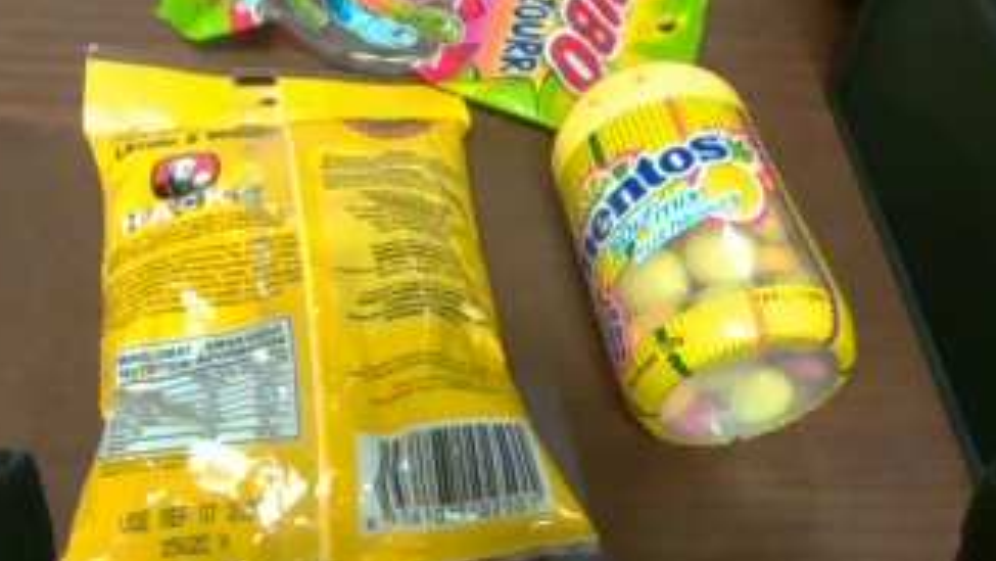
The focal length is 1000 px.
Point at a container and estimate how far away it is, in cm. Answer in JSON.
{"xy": [724, 320], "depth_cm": 21.8}
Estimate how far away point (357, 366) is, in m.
0.22
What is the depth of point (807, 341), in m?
0.22
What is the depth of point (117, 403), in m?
0.21
